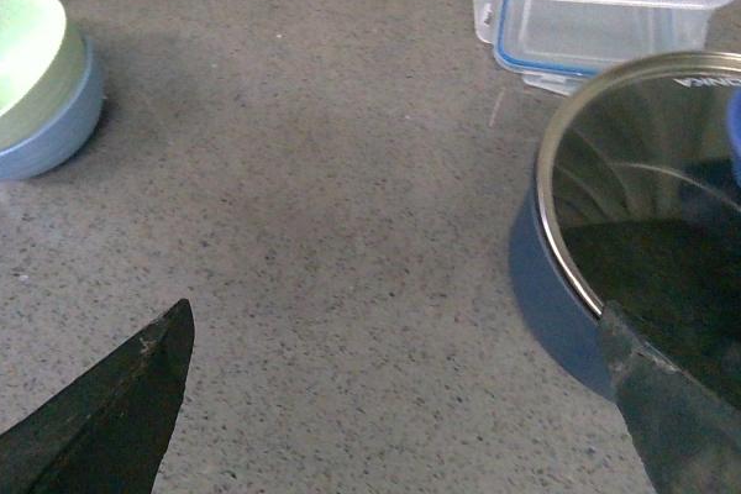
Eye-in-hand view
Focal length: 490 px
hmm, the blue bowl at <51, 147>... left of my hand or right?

left

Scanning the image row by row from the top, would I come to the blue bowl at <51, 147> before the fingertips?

yes

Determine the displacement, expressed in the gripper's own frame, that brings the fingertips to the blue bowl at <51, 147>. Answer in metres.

left 0.20 m / down 0.06 m / forward 0.21 m

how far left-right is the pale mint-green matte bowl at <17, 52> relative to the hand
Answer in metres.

left 0.26 m

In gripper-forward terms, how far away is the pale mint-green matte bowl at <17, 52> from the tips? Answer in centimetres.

about 30 cm

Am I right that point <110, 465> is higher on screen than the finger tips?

no

